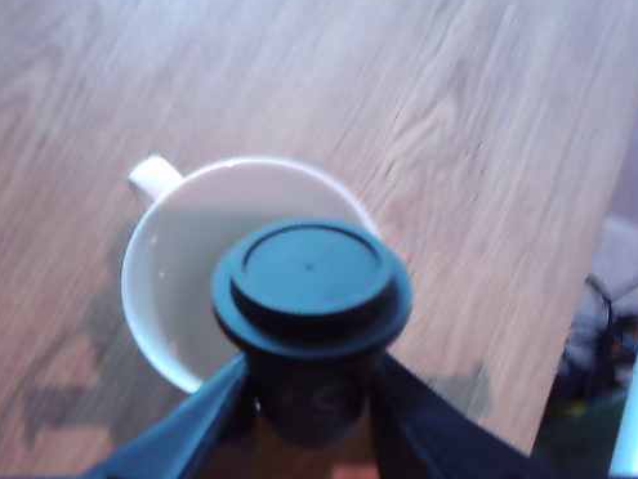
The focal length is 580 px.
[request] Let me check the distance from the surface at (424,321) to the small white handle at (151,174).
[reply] 0.131 metres
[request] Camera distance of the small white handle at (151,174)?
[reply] 0.200 metres
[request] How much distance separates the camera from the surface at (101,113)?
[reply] 0.287 metres
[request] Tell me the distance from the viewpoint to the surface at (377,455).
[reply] 0.120 metres
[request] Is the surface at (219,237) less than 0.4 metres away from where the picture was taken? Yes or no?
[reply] yes
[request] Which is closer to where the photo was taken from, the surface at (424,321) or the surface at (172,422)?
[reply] the surface at (172,422)
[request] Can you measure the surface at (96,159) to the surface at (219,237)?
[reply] 0.101 metres
